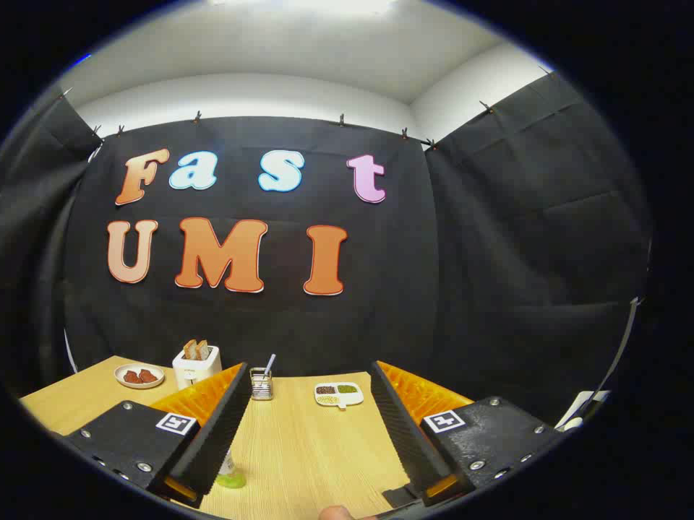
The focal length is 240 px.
From the lens, the spot at pixel (363, 124) is about 50.1 inches away.
In this photo, of the table at (306, 440) and the spot at pixel (444, 336), the one closer to the camera is the table at (306, 440).
Of the pair the spot at pixel (386, 152) and the spot at pixel (254, 193), the one farther out is the spot at pixel (386, 152).
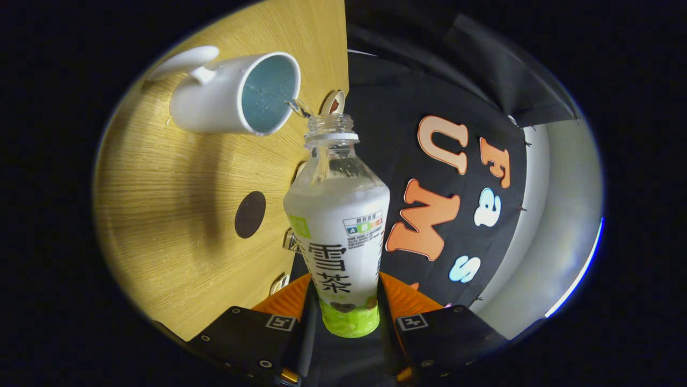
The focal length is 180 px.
From the lens, the dark round coaster at (250, 214) is about 12.8 inches away.
In this photo, of the spot at pixel (413, 286) and the bottle at (341, 226), the one closer to the camera is the bottle at (341, 226).
Of the pair the spot at pixel (421, 156) and the cup at (236, 94), the one farther out is the spot at pixel (421, 156).
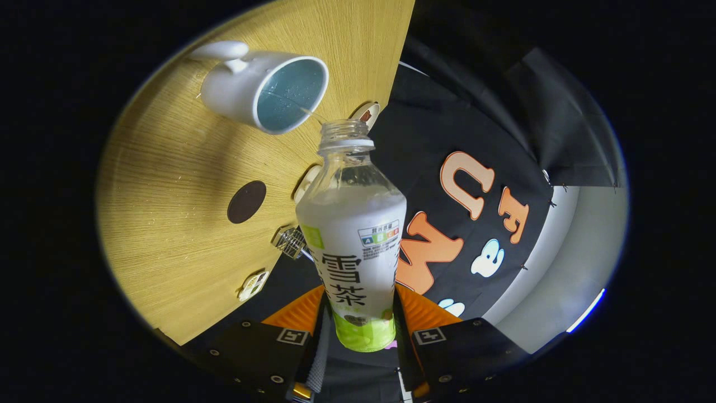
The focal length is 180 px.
From the lens, the spot at pixel (249, 269) is about 19.5 inches away.
In this photo, of the dark round coaster at (246, 201) and the spot at pixel (447, 319), the one closer to the camera is the spot at pixel (447, 319).
Of the pair the spot at pixel (493, 256) and the spot at pixel (375, 318), the one farther out is the spot at pixel (493, 256).
